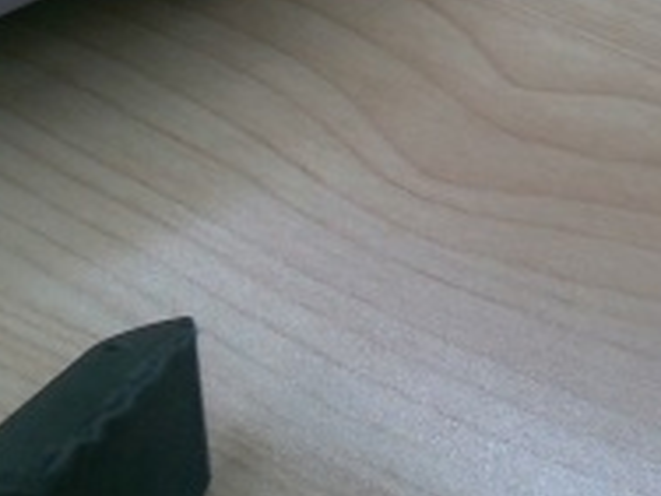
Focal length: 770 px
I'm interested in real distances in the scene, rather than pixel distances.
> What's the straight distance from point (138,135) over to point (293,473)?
~6.7 cm.
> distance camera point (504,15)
~14.2 cm.
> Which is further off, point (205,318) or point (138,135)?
Point (138,135).
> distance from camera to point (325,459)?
~10.1 cm.
